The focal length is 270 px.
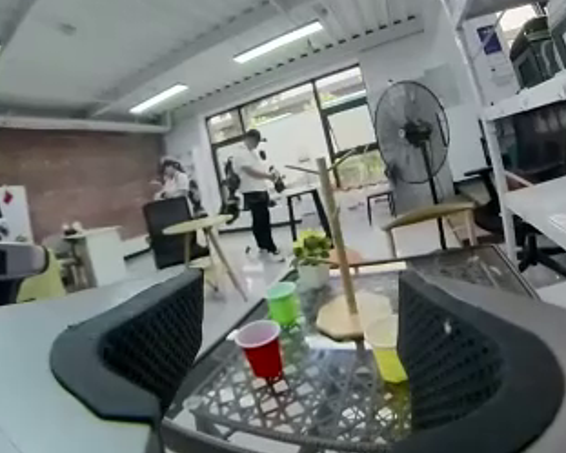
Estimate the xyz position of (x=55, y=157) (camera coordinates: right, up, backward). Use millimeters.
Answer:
(-3848, 908, -3817)

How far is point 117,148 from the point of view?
15.768ft

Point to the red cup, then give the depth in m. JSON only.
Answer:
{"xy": [261, 350], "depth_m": 0.436}

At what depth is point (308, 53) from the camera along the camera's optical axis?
3942mm

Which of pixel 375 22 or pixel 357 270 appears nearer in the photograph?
pixel 357 270

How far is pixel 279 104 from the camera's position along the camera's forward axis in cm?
462.3

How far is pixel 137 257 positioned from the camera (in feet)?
16.396

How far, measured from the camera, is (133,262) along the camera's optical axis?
4663 mm

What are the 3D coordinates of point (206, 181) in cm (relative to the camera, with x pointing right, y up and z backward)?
(-146.4, 82.4, -513.4)

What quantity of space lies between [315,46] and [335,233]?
4.302m

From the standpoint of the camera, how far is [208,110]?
5000 millimetres

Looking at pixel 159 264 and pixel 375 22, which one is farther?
pixel 375 22

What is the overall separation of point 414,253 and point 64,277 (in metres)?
4.851

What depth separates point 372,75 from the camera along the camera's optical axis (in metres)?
3.736

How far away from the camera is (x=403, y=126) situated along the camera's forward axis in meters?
1.852

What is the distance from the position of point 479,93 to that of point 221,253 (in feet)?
7.056

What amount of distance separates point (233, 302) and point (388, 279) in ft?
6.314

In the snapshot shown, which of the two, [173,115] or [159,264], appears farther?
[173,115]
